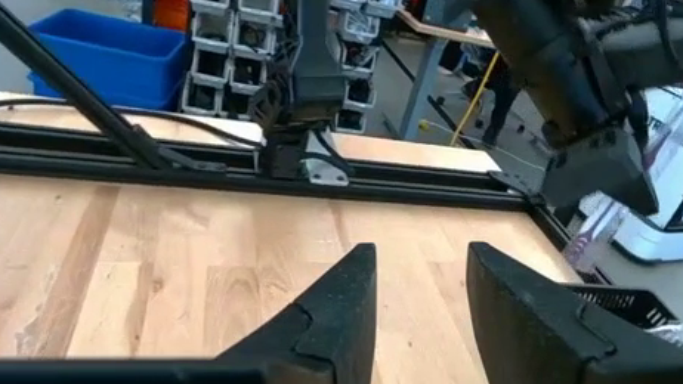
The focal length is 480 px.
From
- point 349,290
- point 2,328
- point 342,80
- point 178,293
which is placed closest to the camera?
point 349,290

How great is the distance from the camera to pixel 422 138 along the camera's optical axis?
282.3 centimetres

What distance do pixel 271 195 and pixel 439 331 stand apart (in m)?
0.252

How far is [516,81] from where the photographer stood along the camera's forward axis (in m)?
0.321

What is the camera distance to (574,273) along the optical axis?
581 mm

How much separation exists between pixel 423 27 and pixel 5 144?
1834 millimetres

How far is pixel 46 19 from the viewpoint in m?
2.064

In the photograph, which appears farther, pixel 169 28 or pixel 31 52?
pixel 169 28

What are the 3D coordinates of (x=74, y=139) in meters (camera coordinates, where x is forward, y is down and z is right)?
(0.543, -0.058, -0.293)

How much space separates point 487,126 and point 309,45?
2.952m

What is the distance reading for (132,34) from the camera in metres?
2.239

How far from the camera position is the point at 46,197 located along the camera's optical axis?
48.9 centimetres

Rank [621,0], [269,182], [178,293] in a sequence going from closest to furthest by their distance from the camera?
[621,0]
[178,293]
[269,182]

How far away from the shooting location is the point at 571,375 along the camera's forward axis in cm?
5.9

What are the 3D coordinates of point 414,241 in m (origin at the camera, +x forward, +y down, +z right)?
(0.565, 0.059, 0.088)

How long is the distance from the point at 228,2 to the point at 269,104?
5.383ft

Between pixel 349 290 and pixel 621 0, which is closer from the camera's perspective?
pixel 349 290

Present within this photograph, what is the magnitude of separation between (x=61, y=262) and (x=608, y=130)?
0.437 m

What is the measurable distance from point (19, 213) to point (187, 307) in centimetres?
19.3

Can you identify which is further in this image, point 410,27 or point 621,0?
point 410,27

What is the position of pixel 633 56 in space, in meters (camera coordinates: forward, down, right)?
(0.287, -0.086, 0.186)

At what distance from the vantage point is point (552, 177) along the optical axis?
0.282 metres

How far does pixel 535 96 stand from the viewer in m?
0.316
